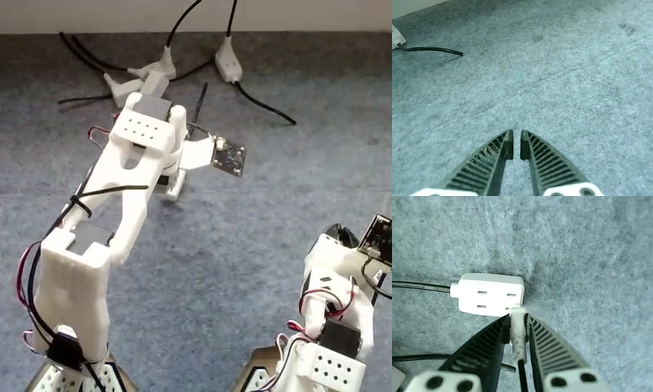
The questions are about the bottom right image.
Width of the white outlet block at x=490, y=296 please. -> 3.4 centimeters
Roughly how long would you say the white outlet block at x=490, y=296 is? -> 6.0 centimeters
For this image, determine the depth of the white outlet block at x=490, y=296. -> 14.2 centimeters
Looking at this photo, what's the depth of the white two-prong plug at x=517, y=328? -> 12.7 centimeters
